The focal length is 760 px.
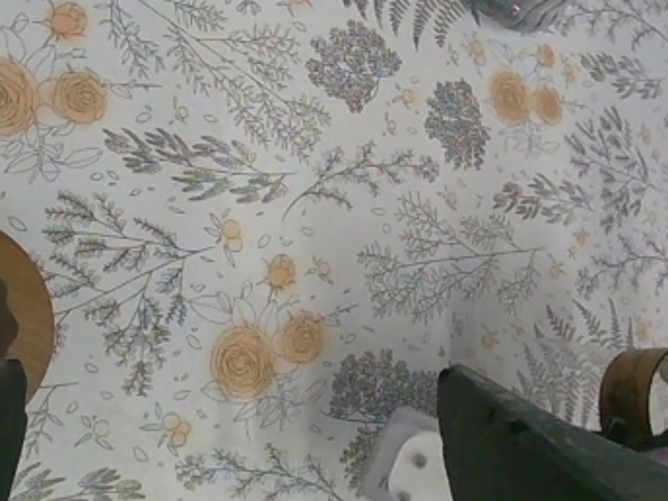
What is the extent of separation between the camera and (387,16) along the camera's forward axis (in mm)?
502

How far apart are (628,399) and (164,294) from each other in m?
0.225

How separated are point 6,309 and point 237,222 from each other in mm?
142

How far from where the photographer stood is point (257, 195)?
1.386ft

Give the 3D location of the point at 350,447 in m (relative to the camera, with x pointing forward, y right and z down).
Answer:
(0.436, 0.009, 0.114)

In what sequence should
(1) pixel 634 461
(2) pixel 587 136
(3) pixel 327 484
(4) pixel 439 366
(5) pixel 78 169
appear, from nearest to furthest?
(1) pixel 634 461 → (5) pixel 78 169 → (3) pixel 327 484 → (4) pixel 439 366 → (2) pixel 587 136

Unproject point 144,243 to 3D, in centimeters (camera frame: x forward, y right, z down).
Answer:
(37.7, -9.6, -0.3)

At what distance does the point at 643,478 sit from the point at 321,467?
1.133 ft

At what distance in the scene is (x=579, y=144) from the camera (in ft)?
1.981

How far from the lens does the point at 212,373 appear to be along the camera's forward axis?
390 mm

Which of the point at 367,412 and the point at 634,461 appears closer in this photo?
the point at 634,461

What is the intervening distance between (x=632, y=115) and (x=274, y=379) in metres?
0.403

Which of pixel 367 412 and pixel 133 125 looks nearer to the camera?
pixel 133 125

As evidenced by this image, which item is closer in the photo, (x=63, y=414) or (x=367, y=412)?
(x=63, y=414)

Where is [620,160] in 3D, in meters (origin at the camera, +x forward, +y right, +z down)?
(0.632, 0.223, -0.070)

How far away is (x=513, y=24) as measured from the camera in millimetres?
554

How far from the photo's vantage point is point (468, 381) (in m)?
0.135

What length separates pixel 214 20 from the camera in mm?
422

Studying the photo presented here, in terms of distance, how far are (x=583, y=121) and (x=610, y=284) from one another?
0.414ft

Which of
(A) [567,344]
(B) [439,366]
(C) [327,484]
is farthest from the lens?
(A) [567,344]

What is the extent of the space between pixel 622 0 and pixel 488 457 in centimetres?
63.0

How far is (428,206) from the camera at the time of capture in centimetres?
50.0

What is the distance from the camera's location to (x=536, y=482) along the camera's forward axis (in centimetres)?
10.3
